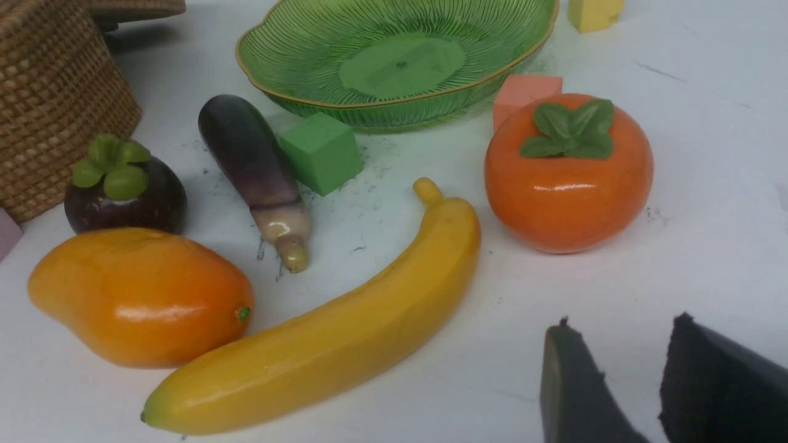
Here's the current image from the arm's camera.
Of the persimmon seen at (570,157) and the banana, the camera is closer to the banana.
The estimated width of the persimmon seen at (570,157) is 8.2 centimeters.
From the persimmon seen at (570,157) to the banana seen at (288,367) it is 15.7 centimeters.
